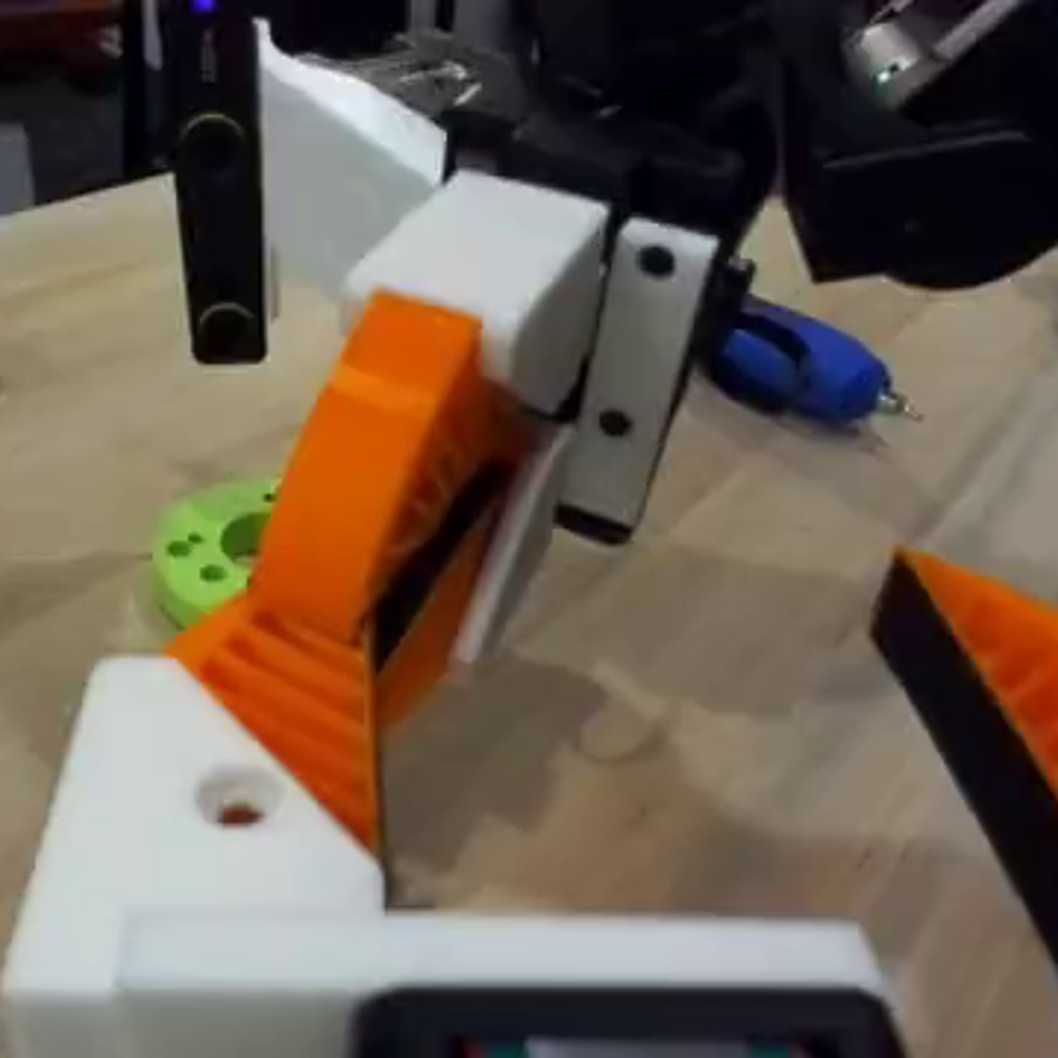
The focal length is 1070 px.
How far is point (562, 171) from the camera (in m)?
0.212
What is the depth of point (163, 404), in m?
0.523
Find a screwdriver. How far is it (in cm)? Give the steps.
Pixel: (821, 362)
Opposite edges: (801, 415), (835, 330)
Span in pixels = sqrt((835 - 801)**2 + (415 - 330)**2) = 92 px
Actual span ~ 4.6 cm
Distance from the camera = focal length * actual span / span in pixels = 1070 * 4.6 / 92 = 53.5 cm
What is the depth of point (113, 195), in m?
0.710
